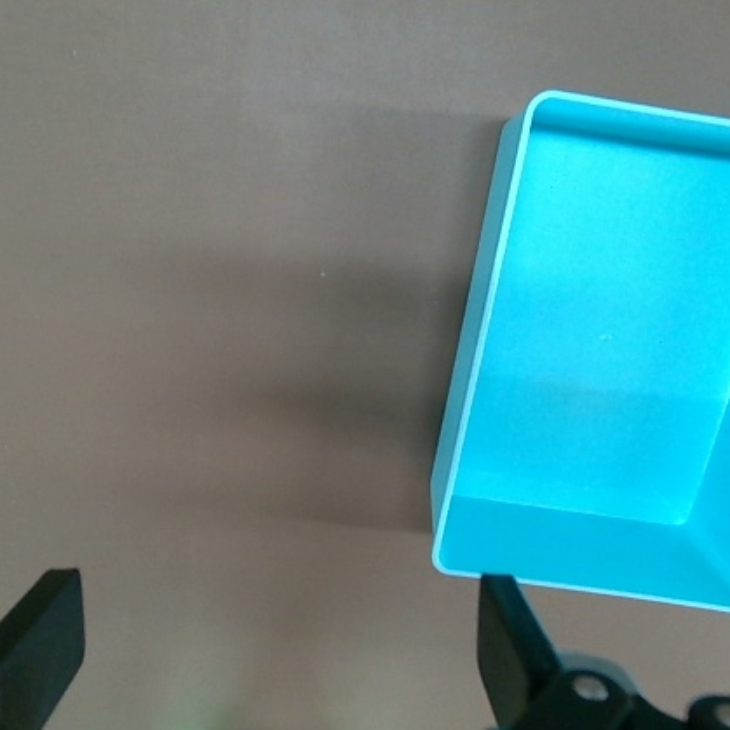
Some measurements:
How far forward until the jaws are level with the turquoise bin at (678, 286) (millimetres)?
350 millimetres
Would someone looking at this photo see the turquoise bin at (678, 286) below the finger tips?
no
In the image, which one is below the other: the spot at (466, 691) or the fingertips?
the spot at (466, 691)
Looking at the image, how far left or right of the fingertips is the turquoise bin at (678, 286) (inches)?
right 10.9 inches
